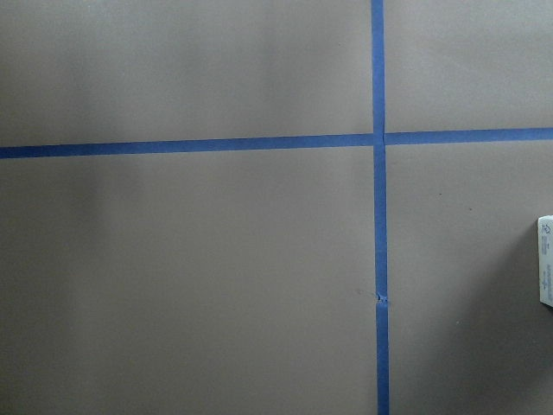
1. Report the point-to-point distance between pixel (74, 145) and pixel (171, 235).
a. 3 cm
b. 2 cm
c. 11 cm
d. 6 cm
c. 11 cm
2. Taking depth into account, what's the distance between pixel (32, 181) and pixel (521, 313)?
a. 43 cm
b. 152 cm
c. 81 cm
a. 43 cm
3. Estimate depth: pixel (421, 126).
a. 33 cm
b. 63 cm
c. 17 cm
a. 33 cm
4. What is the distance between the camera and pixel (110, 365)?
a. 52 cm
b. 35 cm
b. 35 cm
